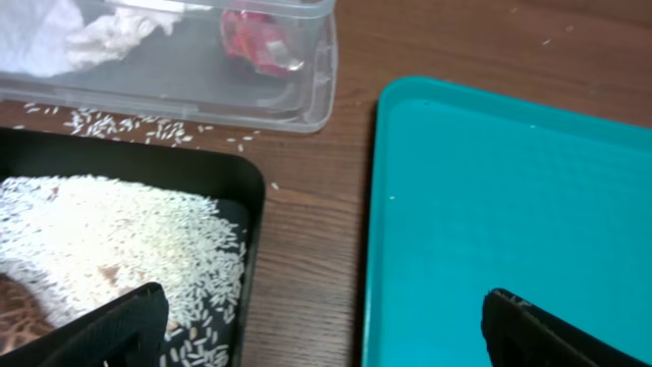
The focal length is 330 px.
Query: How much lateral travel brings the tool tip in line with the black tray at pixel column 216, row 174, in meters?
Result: left 0.070 m
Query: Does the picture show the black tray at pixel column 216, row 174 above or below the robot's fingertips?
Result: above
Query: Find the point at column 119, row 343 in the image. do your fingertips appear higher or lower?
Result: higher
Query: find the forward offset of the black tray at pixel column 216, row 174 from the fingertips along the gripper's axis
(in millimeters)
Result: 120 mm
